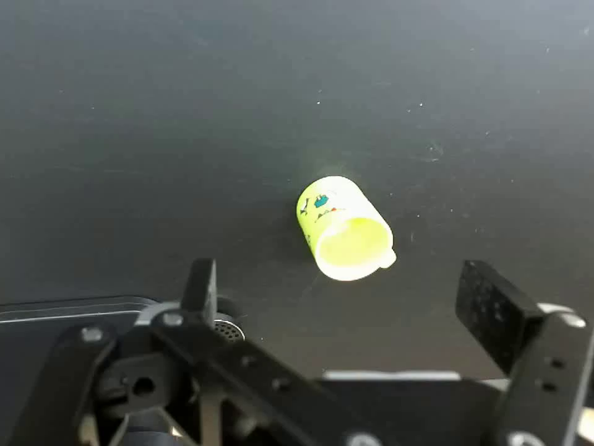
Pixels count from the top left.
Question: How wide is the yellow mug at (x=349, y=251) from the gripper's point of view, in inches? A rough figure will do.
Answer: Approx. 3in

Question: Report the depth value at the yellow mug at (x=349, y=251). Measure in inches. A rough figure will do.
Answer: Approx. 21in

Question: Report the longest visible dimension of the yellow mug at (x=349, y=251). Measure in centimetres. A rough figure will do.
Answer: Approx. 13cm

